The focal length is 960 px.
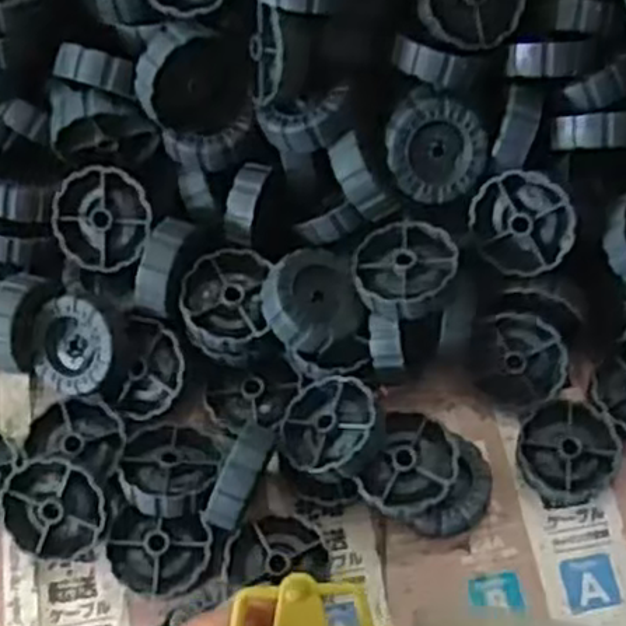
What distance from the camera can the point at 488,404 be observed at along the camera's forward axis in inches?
15.10

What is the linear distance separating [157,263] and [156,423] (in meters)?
0.062

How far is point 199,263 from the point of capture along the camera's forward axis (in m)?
0.371

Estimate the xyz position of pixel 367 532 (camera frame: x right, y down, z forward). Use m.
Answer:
(0.021, 0.084, 0.360)

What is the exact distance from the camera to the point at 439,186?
1.196ft

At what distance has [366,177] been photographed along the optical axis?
35.8 centimetres

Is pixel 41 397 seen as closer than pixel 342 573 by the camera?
No

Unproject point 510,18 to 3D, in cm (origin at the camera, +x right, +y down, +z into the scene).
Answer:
(7.3, -10.8, 35.9)

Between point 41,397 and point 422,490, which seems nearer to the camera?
point 422,490

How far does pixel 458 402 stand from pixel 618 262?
3.28 inches

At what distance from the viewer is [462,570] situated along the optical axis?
353 mm

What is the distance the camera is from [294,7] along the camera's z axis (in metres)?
0.332

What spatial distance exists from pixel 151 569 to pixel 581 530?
6.43 inches

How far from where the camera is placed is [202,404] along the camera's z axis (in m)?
0.375

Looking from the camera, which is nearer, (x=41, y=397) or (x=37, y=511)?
(x=37, y=511)

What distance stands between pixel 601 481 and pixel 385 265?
0.118 m

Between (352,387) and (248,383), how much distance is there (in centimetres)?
4.6

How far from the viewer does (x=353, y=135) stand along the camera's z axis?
14.16 inches

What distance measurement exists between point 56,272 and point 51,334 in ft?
0.089

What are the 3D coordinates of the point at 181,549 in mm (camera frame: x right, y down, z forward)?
(-49, 88, 351)

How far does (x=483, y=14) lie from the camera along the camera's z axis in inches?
14.01
